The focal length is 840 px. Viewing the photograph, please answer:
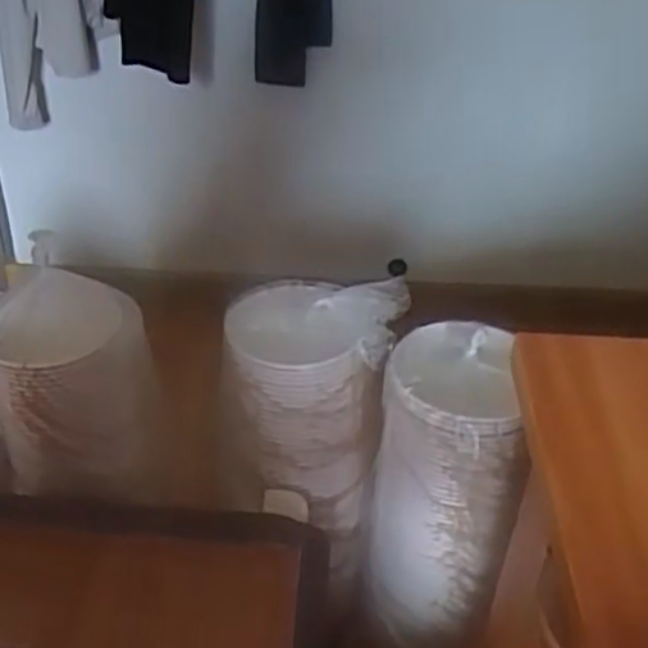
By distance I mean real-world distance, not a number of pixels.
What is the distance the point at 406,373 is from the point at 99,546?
0.38 meters

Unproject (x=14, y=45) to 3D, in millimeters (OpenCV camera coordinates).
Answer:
(-633, -569, 1700)

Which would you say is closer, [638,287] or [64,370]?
[64,370]

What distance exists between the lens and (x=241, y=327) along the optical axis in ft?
3.21

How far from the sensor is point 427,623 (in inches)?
41.26

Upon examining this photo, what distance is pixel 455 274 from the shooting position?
2.17 metres

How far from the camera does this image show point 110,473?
0.98 metres

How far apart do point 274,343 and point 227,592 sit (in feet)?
0.91

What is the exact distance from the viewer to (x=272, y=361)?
926 mm

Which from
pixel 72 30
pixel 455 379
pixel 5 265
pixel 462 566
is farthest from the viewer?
pixel 5 265

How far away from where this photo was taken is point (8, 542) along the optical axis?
88.5 centimetres

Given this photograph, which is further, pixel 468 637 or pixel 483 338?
pixel 468 637

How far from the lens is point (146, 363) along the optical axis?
3.298ft

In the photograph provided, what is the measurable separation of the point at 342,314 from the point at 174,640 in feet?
1.27

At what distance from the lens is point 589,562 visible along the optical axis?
0.56 m

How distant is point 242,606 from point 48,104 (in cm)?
132.3

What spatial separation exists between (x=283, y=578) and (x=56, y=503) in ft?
0.99

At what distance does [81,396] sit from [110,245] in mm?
1192

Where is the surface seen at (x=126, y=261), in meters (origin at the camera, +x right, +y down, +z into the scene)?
(-0.497, -0.155, 2.083)

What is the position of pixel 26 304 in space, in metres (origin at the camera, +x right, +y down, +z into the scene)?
(-0.339, -0.022, 0.936)

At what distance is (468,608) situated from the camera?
105.5cm

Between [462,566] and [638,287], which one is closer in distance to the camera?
[462,566]

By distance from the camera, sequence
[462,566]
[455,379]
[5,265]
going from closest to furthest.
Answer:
[455,379]
[462,566]
[5,265]
